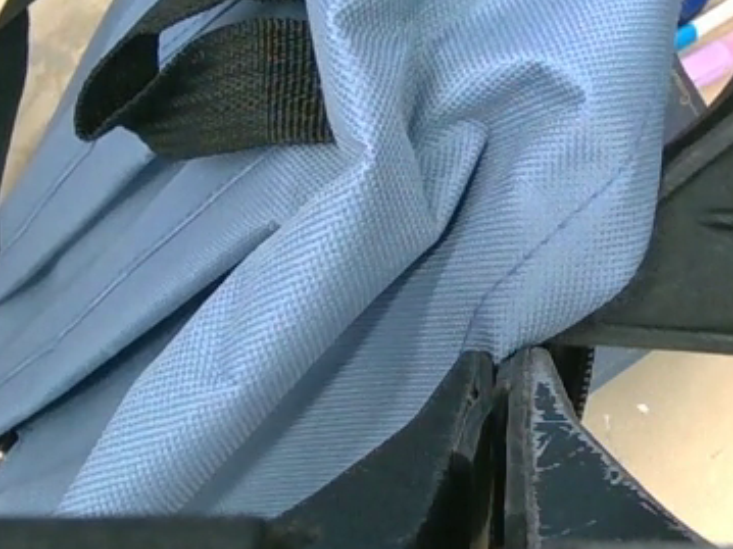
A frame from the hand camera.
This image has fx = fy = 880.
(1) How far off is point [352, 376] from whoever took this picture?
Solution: About 15.8 centimetres from the camera.
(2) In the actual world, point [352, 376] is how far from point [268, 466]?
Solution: That's roughly 2.1 centimetres.
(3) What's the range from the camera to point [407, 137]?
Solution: Its depth is about 14.3 centimetres.
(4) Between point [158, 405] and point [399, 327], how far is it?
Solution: The distance is about 4.0 centimetres.
